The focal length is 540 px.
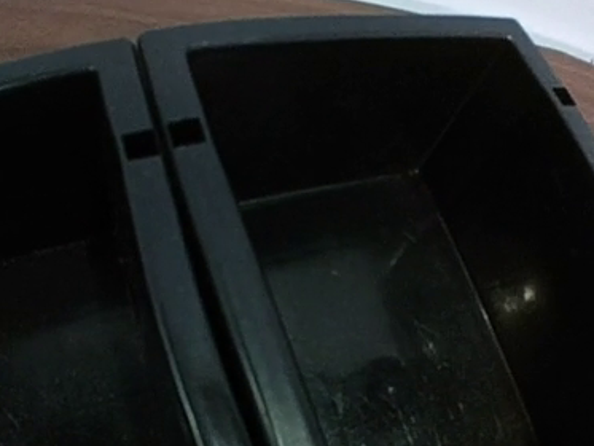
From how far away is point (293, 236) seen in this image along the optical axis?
19.2 cm

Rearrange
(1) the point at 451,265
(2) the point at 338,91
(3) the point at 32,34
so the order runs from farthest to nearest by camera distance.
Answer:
1. (3) the point at 32,34
2. (1) the point at 451,265
3. (2) the point at 338,91

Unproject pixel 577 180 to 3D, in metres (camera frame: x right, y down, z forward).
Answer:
(0.081, -0.014, 0.141)

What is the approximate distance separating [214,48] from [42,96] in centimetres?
4.2

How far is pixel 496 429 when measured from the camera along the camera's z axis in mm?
171

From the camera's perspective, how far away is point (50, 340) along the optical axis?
0.514ft

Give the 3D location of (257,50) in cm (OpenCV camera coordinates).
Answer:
(-1.0, -4.3, 12.9)

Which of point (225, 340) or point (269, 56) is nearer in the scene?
point (225, 340)

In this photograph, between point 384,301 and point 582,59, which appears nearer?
point 384,301

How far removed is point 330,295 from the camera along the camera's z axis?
0.603 feet

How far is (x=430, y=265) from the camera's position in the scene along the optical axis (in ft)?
0.651

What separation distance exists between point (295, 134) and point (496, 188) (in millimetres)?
70

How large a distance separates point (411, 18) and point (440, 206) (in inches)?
3.31

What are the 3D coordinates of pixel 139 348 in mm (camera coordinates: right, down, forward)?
(-50, 39, 161)

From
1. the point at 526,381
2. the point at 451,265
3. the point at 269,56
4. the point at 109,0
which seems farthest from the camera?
the point at 109,0

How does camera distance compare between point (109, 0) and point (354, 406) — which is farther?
point (109, 0)

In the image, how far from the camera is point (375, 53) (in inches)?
5.67

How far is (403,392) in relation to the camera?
172mm

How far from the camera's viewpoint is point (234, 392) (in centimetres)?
8.6

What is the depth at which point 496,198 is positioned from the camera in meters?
0.176

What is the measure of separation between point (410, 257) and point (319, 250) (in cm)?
3.5

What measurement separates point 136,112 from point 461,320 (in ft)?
0.451

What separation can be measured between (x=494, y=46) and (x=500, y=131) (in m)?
0.028
